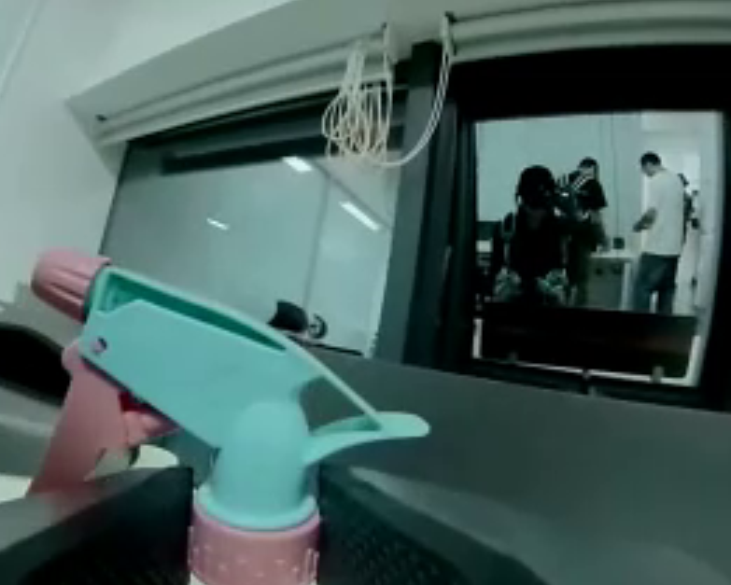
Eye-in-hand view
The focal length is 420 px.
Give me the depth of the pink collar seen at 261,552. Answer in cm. Close to 8.7 centimeters.
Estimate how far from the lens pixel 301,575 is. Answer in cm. The depth is 9.3 centimeters.
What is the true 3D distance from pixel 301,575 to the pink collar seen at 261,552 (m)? Straight line: 0.014 meters.
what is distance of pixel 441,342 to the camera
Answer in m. Approximately 0.975 meters.
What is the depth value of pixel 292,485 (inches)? 3.7 inches.
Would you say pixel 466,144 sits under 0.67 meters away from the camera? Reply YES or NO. NO
